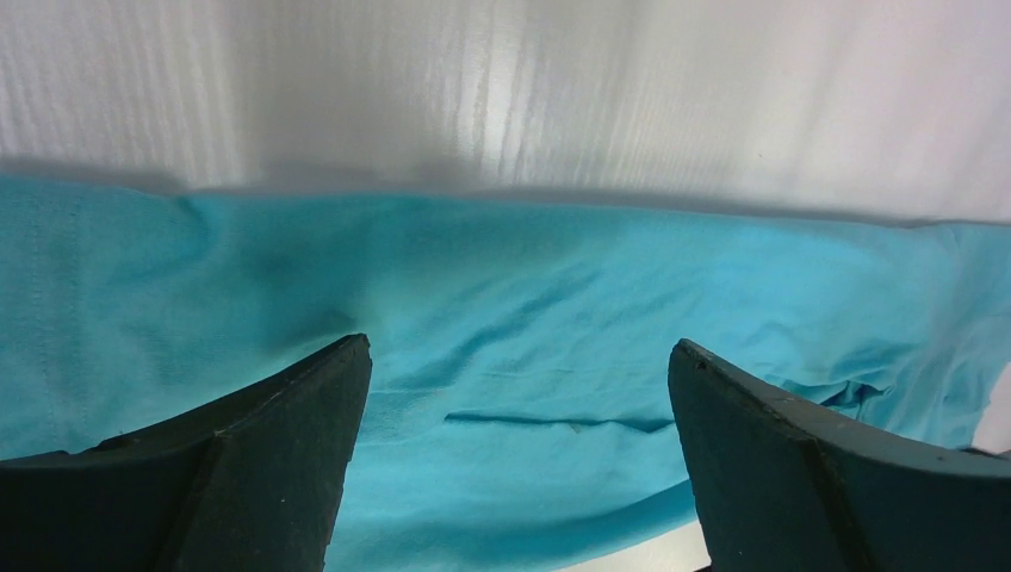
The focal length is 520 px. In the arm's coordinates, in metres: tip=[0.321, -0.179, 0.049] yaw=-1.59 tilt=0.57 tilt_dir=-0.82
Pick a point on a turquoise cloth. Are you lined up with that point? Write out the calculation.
Turquoise cloth: pixel (525, 304)
Going straight down, the gripper lands at: (475, 302)
Error right in the image: about 0.019 m
Error up in the image: about -0.005 m
Image right, in the arm's axes = (cos(yaw), sin(yaw)) = (cos(-1.59), sin(-1.59)) = (-0.019, -1.000)
Image up, in the arm's axes = (-sin(yaw), cos(yaw)) = (1.000, -0.019)
Move = error right * image right + error up * image up = 0.019 * (-0.019, -1.000) + (-0.005) * (1.000, -0.019) = (-0.005, -0.019) m
New position = tip + move = (0.321, -0.179) + (-0.005, -0.019) = (0.316, -0.198) m
Distance to move = sqrt((-0.005)^2 + (-0.019)^2) = 0.01965 m
Lined up (within 0.02 m)? 0.01965 < 0.02, so yes
